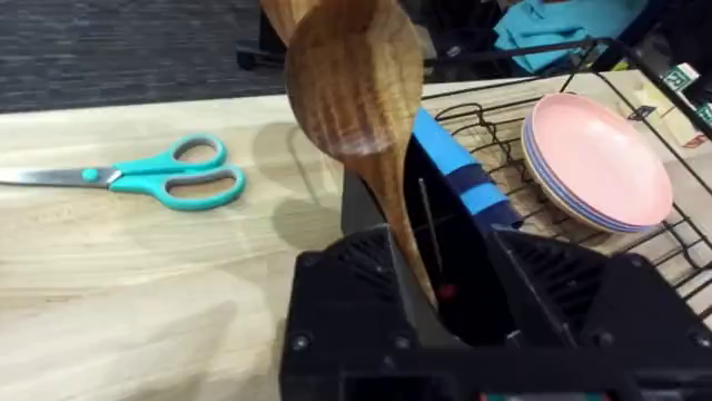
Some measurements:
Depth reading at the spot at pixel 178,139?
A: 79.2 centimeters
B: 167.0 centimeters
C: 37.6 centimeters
C
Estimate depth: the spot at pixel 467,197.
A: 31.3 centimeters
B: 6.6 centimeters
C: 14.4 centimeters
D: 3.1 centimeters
A
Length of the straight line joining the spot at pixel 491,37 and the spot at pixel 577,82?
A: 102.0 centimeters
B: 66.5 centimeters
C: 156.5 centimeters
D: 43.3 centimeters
C
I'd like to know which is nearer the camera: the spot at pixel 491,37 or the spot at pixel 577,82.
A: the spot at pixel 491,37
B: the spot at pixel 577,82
B
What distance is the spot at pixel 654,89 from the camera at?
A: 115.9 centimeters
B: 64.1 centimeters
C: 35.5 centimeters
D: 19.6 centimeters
B
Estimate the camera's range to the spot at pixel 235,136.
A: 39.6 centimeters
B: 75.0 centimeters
A
